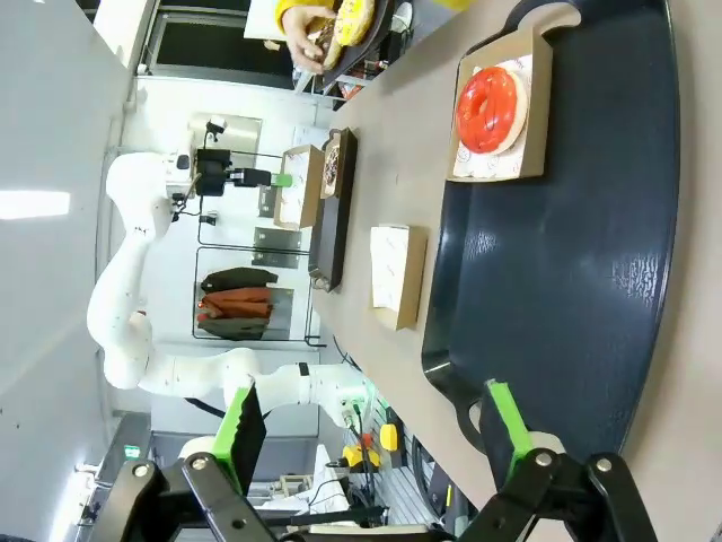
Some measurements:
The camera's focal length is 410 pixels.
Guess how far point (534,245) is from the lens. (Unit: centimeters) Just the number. 34.1
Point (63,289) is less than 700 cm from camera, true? yes
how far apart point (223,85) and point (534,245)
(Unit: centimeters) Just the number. 445.5
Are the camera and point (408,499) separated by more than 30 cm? yes
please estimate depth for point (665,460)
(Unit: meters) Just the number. 0.196
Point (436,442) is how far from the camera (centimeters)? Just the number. 48.7
